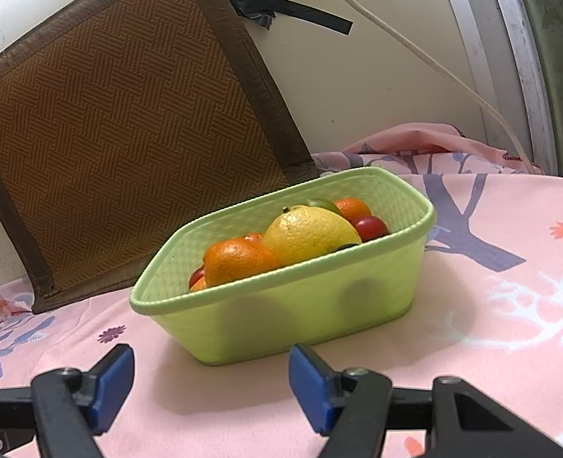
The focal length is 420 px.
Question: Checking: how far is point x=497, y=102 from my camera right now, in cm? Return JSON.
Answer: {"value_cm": 48.2}

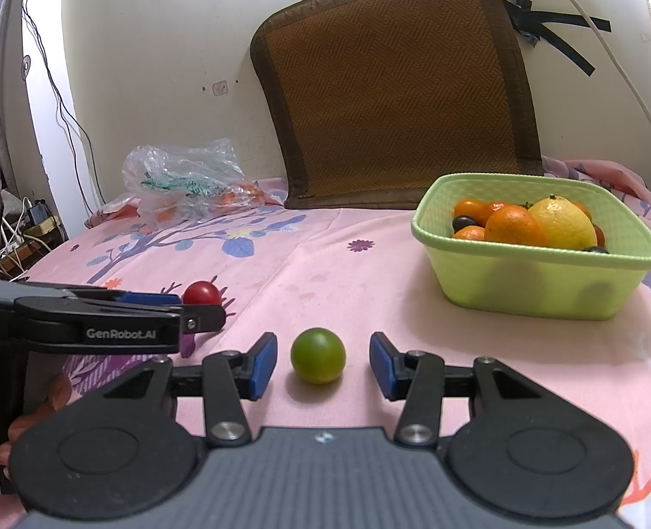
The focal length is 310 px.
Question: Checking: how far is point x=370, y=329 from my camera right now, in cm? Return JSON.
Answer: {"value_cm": 19.5}

